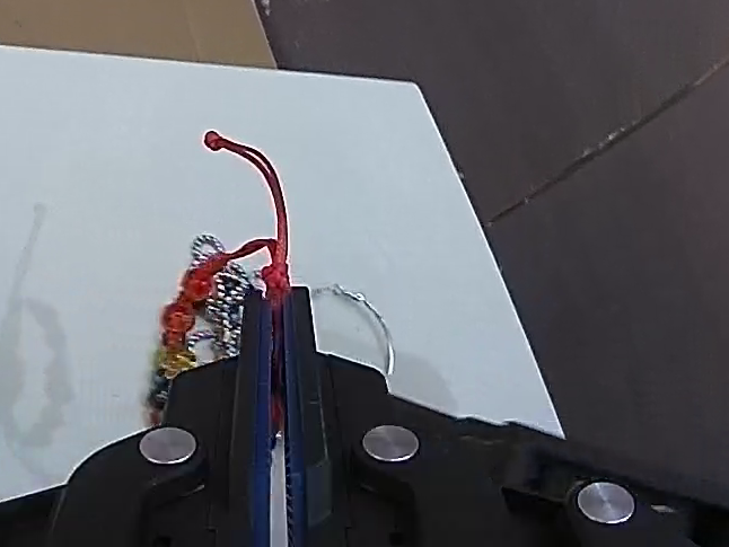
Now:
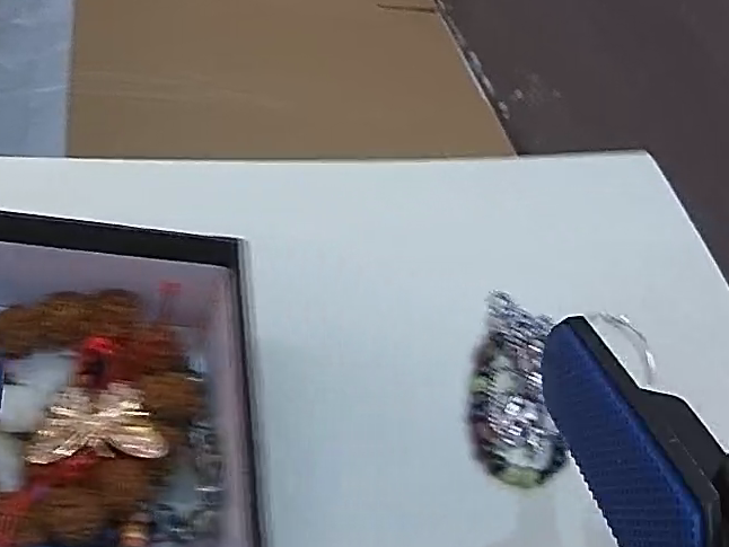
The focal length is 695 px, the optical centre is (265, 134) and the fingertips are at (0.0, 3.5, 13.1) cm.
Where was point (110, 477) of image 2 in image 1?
out of view
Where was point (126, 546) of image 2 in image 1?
out of view
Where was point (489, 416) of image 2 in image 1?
[172, 400]
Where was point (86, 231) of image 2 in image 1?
out of view
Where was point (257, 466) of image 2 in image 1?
out of view
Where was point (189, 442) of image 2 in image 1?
out of view
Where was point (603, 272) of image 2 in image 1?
[347, 224]
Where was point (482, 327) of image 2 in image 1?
[181, 281]
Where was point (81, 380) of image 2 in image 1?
out of view
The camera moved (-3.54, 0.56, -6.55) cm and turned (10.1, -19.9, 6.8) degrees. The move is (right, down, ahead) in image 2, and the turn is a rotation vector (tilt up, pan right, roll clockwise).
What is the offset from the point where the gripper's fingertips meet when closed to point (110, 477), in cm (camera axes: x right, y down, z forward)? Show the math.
Same point in image 1: out of view, so can't triangulate
Depth by eye ≈ 18.2 cm
Right of the camera ≈ -4.6 cm
Down from the camera ≈ 10.1 cm
Offset = (right, down, depth) - fingertips = (-4.6, 10.1, 18.2) - (0.0, 3.5, 13.1) = (-4.6, 6.6, 5.1) cm
Is that point where the fingertips would close? no
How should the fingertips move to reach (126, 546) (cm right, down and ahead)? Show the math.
Same point in image 1: out of view, so can't triangulate
Depth by eye ≈ 17.0 cm
Right of the camera ≈ -4.0 cm
Down from the camera ≈ 11.8 cm
Offset = (right, down, depth) - fingertips = (-4.0, 11.8, 17.0) - (0.0, 3.5, 13.1) = (-4.0, 8.3, 3.9) cm
Is that point where the fingertips would close? no
